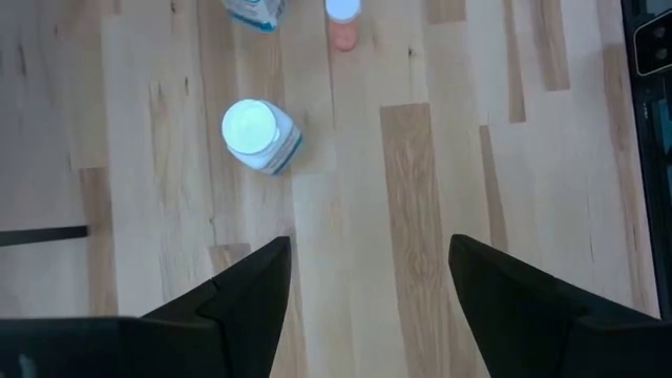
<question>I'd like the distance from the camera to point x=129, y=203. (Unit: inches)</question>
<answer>12.7in</answer>
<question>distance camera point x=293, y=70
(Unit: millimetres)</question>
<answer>322mm</answer>
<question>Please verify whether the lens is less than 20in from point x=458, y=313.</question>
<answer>yes</answer>
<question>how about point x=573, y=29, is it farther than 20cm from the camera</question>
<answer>yes</answer>
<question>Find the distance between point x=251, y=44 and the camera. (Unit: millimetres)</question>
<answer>324mm</answer>
